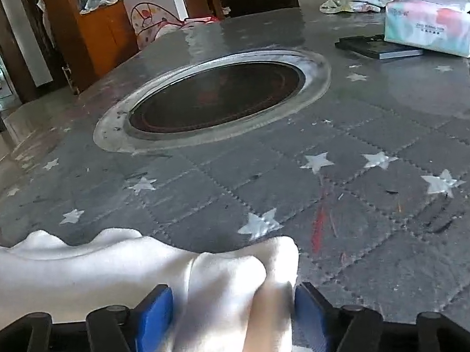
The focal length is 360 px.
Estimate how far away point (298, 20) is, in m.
0.707
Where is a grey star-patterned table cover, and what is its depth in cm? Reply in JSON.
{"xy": [415, 193], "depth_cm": 21.0}
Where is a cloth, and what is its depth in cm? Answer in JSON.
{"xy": [228, 338], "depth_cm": 12.7}
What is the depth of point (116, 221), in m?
0.268
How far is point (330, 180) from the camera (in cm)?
24.2
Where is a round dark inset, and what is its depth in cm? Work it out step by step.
Position in the image: (209, 98)
Opposite edges: (129, 120), (302, 73)
Span in pixels = √((302 - 129)² + (120 - 73)²) = 179 px
Real span ≈ 23.3 cm
Distance = focal length × real span / span in pixels = 360 × 23.3 / 179 = 46.9 cm
